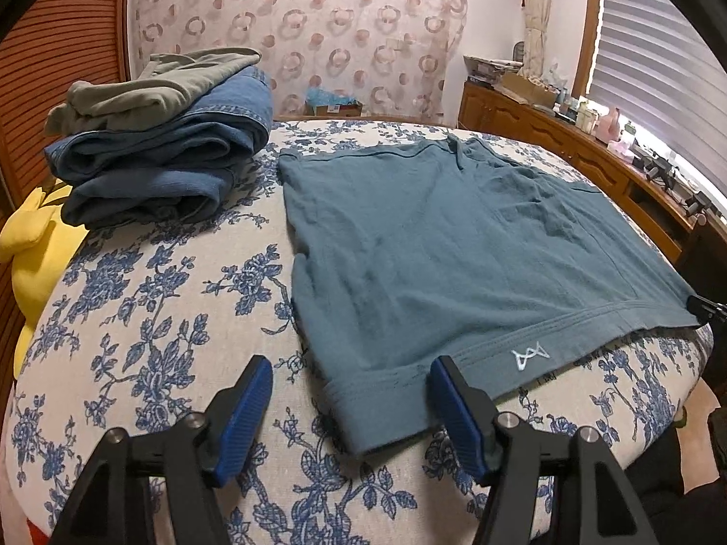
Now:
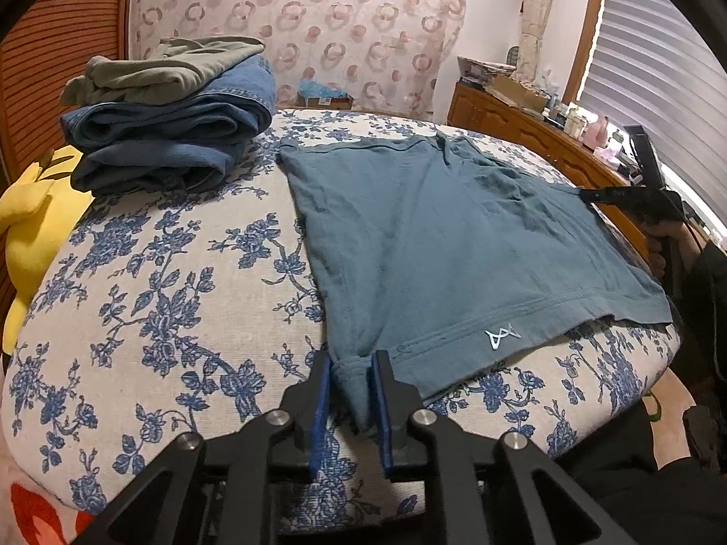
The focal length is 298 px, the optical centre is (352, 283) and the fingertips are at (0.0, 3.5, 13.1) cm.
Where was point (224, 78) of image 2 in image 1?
[213, 94]
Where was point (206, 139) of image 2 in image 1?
[199, 163]
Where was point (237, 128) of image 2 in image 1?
[230, 149]
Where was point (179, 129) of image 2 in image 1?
[166, 155]
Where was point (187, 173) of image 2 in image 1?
[179, 202]
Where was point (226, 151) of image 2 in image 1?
[220, 175]
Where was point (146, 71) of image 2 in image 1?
[125, 94]
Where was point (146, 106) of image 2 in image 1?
[129, 132]
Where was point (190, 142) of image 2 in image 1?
[180, 168]
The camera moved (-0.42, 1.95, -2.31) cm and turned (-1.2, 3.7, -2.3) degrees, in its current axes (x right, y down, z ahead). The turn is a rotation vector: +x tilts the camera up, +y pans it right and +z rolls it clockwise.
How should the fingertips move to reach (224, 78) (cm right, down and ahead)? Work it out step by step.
Same point in image 1: (213, 94)
Lens distortion: too large to triangulate
Estimated depth ≈ 19.0 cm
Right of the camera ≈ -10.9 cm
Down from the camera ≈ -17.4 cm
Offset = (right, down, depth) − fingertips = (-10.9, -17.4, 19.0) − (0.0, 3.5, 13.1) = (-10.9, -20.9, 5.9) cm
Between the fingers? no
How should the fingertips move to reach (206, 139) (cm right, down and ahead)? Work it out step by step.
Same point in image 1: (199, 163)
Lens distortion: too large to triangulate
Estimated depth ≈ 19.5 cm
Right of the camera ≈ -11.5 cm
Down from the camera ≈ -11.4 cm
Offset = (right, down, depth) − fingertips = (-11.5, -11.4, 19.5) − (0.0, 3.5, 13.1) = (-11.5, -14.9, 6.4) cm
Between the fingers? no
